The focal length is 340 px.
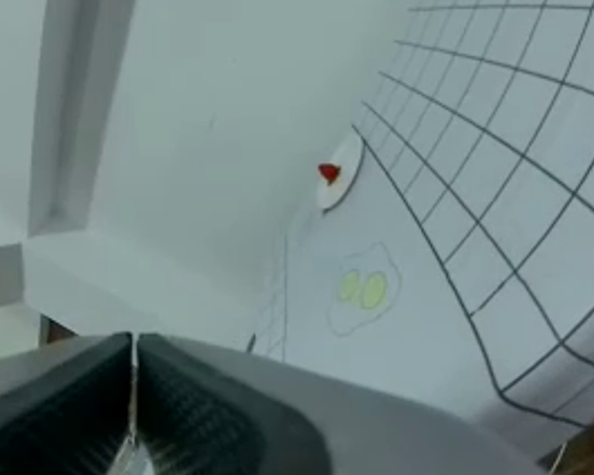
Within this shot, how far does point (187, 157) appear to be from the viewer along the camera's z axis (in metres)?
0.778

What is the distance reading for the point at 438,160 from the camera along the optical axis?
44.1 cm

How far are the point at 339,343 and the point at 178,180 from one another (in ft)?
1.835

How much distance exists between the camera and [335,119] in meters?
0.733

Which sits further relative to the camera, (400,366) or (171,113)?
(171,113)

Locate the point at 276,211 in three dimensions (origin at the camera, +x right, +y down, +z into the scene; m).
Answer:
(-0.048, -0.063, 0.869)

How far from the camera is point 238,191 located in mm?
834

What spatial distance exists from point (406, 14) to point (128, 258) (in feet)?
3.104

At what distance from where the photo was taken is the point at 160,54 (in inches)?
24.48

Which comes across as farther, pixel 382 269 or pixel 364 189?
pixel 364 189

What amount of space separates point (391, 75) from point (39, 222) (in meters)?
1.011

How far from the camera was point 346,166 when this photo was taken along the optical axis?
2.245 feet

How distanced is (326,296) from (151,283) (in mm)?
607

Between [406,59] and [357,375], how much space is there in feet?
1.685

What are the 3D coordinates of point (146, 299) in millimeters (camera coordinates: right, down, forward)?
(-409, 192, 921)

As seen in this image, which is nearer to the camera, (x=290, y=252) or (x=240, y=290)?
(x=290, y=252)

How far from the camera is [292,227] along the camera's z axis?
849 mm

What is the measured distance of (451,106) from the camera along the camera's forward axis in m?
0.446

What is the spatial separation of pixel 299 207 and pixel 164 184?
0.343 m

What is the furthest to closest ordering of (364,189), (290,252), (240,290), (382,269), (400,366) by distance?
(240,290)
(290,252)
(364,189)
(382,269)
(400,366)

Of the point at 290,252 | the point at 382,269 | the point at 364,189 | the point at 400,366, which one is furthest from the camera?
the point at 290,252

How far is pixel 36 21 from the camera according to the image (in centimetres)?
43.3

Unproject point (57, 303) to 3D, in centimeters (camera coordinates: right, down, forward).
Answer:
(-74.1, 25.8, 92.8)
